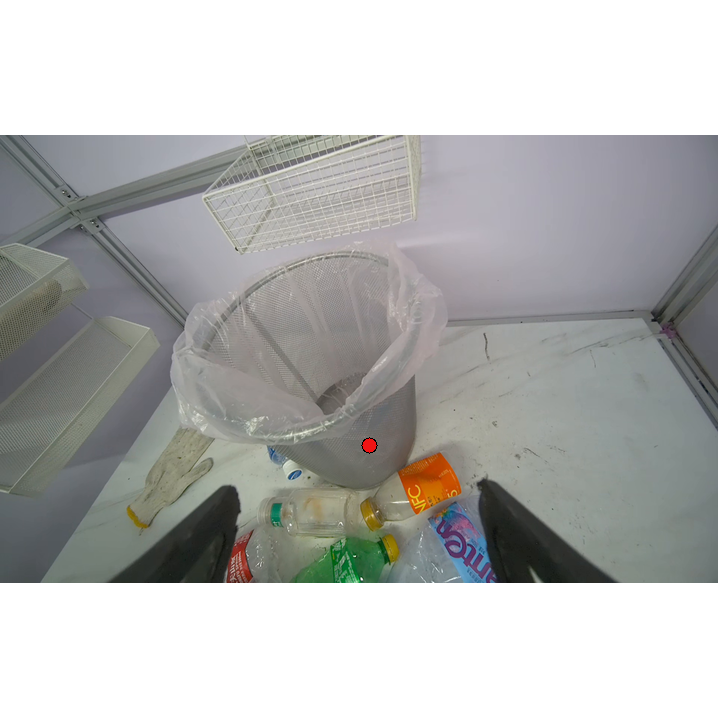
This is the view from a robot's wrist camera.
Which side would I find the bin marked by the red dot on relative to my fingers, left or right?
right

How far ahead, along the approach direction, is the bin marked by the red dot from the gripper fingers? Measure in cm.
15.9 cm

